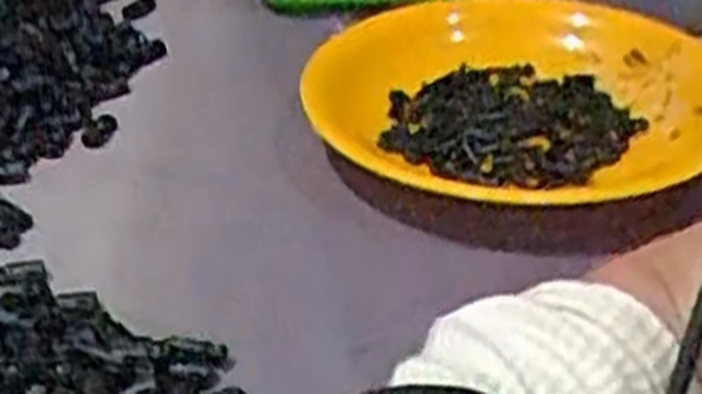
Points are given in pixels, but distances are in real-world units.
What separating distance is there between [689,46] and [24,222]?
1.337 ft

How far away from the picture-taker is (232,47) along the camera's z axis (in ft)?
2.622

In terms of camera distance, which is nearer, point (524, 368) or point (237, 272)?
point (524, 368)

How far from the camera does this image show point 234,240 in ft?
2.003

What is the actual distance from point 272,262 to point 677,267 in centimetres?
29.1

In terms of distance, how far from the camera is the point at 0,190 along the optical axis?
2.121 ft

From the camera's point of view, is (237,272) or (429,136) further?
(429,136)

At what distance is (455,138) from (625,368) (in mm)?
385

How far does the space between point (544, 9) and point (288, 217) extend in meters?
0.247

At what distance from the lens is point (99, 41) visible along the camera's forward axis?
2.509 feet

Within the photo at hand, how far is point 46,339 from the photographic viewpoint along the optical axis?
49.5cm

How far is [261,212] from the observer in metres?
0.637

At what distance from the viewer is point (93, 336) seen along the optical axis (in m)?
0.501

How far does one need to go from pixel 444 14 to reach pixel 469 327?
477 mm

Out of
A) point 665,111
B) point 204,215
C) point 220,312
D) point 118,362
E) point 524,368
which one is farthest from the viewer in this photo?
point 665,111

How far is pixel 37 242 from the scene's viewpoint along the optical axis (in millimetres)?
600

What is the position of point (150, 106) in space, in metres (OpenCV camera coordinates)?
(-0.133, -0.060, 0.756)

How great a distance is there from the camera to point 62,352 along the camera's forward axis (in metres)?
0.482

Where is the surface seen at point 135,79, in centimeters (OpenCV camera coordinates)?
(-14.7, -8.0, 77.8)

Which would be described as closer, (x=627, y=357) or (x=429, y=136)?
(x=627, y=357)

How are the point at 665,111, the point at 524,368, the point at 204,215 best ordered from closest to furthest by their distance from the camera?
1. the point at 524,368
2. the point at 204,215
3. the point at 665,111

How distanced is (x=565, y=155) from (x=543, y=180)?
0.100 feet

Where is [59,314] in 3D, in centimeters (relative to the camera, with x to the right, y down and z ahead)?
(-13.6, 5.5, 52.9)
